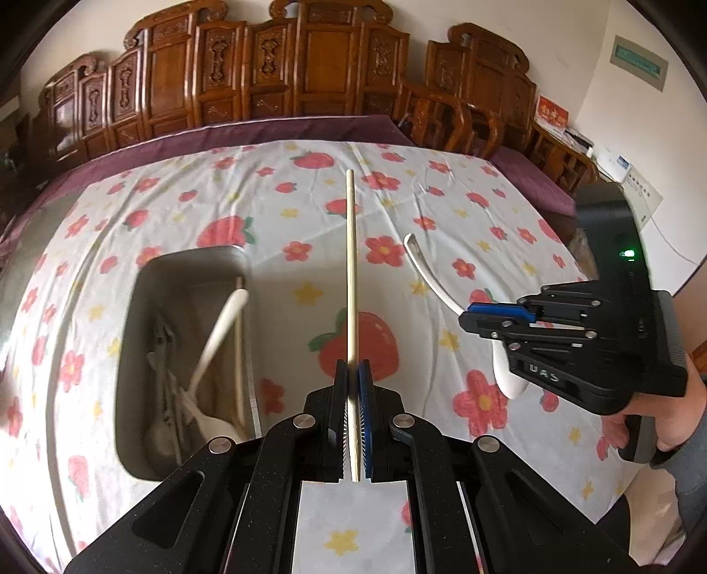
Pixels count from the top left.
In camera coordinates, the strawberry tablecloth @ (283, 186) has a depth of 40.1 cm.
Looking at the metal tray @ (142, 352) and the surface at (388, 87), the camera sits closer to the metal tray @ (142, 352).
Measured point to point, the strawberry tablecloth @ (283, 186) and the metal tray @ (142, 352) are 32.2 cm apart.
The camera is separated from the surface at (445, 349) by 26.6 cm.
How much farther the surface at (147, 363) is than the surface at (487, 447) from the camera: 13.8 cm.
The distance between the lens and the surface at (585, 342) is 11.5 cm.
From the camera's viewpoint, the farther of the surface at (283, 430) and the surface at (504, 262) is the surface at (504, 262).
